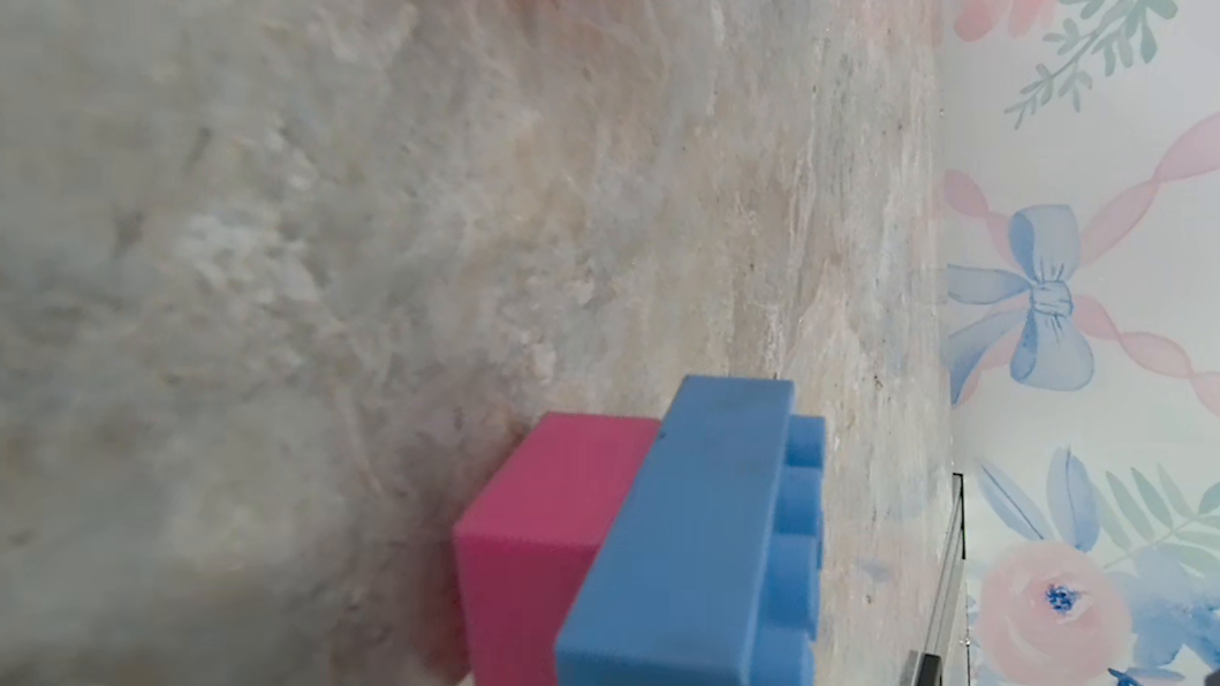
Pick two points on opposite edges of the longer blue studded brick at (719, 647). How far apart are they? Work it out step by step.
Real span ~ 2.6 cm
Edges: (557, 637), (812, 654)
Span in the image = sqrt((812 - 557)**2 + (654 - 637)**2) = 256 px
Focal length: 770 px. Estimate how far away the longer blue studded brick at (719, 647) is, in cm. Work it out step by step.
Depth = focal length * real span / span in the image = 770 * 2.6 / 256 = 7.8 cm
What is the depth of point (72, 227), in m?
0.07
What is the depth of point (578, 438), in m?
0.12
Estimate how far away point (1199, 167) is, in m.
0.54
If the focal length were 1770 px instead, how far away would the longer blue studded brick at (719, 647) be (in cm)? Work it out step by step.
Depth = focal length * real span / span in the image = 1770 * 2.6 / 256 = 18.0 cm
